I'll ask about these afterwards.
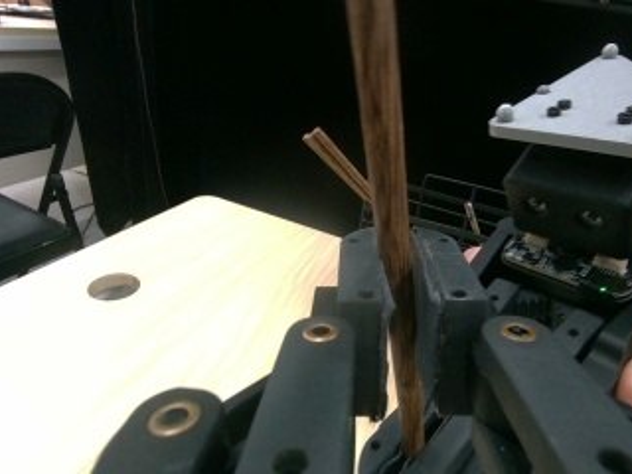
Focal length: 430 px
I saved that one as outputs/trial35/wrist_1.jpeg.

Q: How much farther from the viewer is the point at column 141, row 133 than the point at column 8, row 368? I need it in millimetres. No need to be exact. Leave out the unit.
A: 1111
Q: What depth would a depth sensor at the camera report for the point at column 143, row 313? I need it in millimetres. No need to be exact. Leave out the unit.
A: 443
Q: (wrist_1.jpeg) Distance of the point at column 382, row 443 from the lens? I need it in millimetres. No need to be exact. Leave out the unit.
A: 120
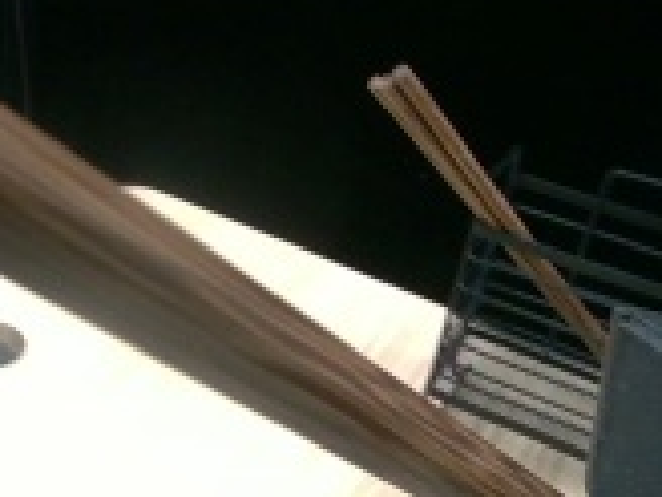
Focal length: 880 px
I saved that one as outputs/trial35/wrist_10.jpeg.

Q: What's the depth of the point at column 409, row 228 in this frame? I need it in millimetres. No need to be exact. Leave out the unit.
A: 1260
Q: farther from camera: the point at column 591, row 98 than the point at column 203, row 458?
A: yep
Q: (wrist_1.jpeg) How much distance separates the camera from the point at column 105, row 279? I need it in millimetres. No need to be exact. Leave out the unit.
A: 486
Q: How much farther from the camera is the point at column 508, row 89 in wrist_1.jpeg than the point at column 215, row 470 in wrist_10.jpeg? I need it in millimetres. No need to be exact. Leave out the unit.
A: 448
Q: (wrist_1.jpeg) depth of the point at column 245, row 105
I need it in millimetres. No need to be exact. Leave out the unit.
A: 1307
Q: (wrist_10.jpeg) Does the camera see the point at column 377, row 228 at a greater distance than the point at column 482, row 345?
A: yep
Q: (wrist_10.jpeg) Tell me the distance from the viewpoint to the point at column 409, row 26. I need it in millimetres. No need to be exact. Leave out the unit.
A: 1150
